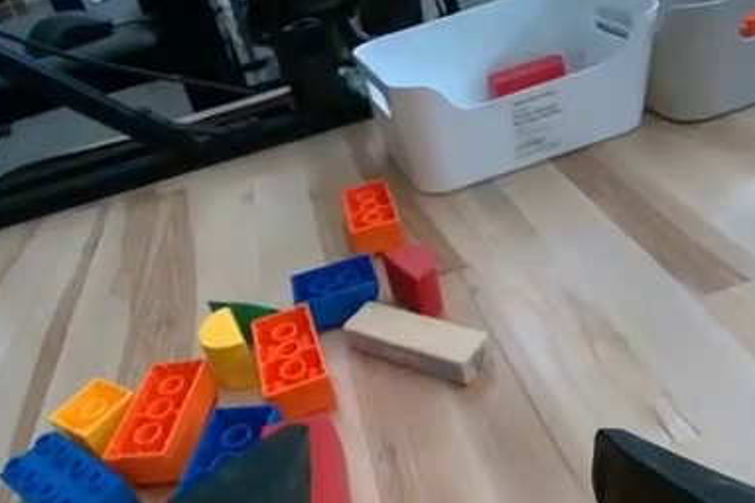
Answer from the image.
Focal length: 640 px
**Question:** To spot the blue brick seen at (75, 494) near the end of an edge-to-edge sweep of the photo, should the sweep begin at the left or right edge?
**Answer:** right

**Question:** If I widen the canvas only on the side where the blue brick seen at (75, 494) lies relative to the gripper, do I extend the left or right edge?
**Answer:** left

